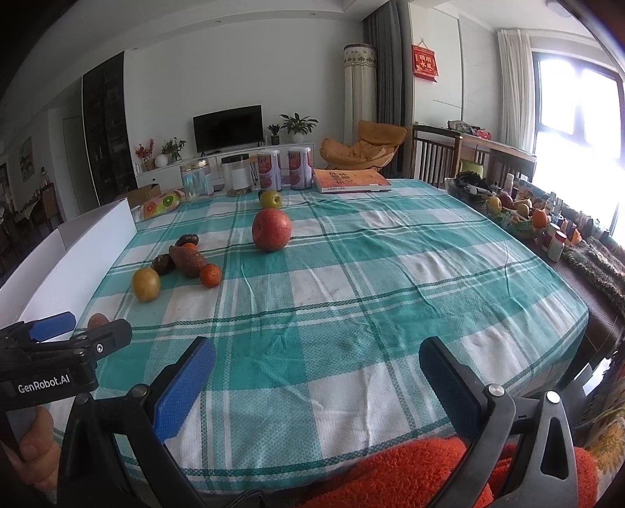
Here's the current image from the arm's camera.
Please give distance of the spot at pixel <445, 167> from the spot at pixel <231, 290>. Measure in centimeters.

approximately 219 centimeters

Say the depth of the spot at pixel <424, 183>. Measure in centimeters.

approximately 73 centimeters

What's the distance to the spot at pixel <445, 167> from the camera position? Measure in centimeters.

approximately 181 centimeters

What's the depth of the spot at pixel <351, 368> in this frame? Measure in centimeters.

approximately 21 centimeters

Okay, the spot at pixel <231, 290> versus the spot at pixel <340, 435>: which one's closer to the camera?

the spot at pixel <340, 435>

